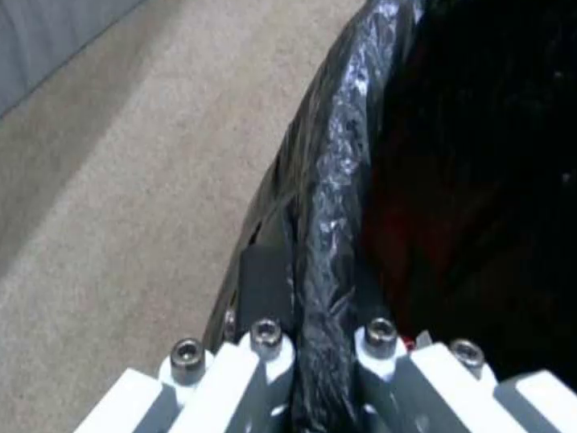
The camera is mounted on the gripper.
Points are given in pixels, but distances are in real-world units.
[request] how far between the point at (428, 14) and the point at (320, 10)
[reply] About 55.6 cm.
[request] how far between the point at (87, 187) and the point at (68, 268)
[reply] About 8.1 cm.
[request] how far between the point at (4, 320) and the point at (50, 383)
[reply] About 7.4 cm.
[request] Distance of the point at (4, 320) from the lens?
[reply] About 37.8 cm.
